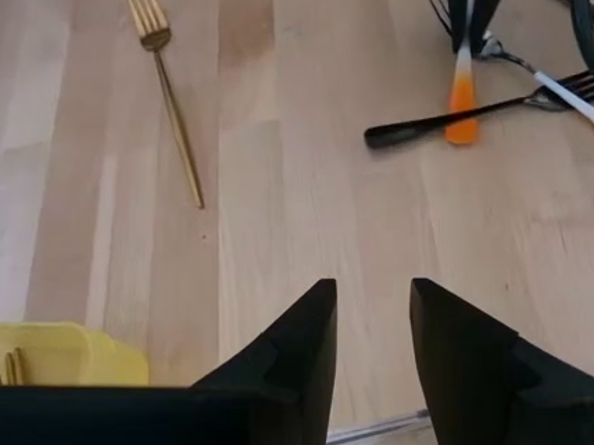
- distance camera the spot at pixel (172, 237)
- 31.6 centimetres
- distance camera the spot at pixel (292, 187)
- 30.8 centimetres
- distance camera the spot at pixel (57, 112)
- 38.3 centimetres
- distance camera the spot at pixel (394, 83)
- 31.8 centimetres
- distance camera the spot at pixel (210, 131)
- 34.1 centimetres
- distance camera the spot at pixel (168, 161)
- 33.9 centimetres
